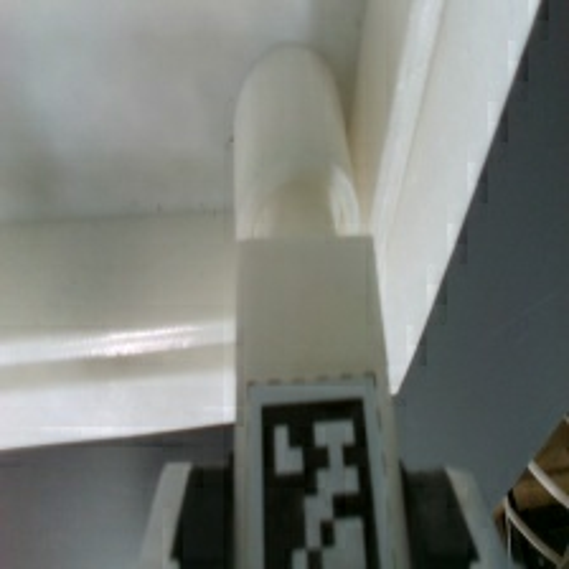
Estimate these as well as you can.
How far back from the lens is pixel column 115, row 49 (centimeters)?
That's 10.7 cm.
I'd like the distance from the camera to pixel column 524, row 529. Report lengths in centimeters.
That's 217.5 cm.
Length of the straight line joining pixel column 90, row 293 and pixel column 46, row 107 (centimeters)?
Approximately 3.1 cm.
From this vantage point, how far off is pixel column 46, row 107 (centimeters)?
That's 11.2 cm.
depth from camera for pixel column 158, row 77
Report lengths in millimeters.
Depth: 112 mm.
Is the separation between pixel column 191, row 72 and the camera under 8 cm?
No
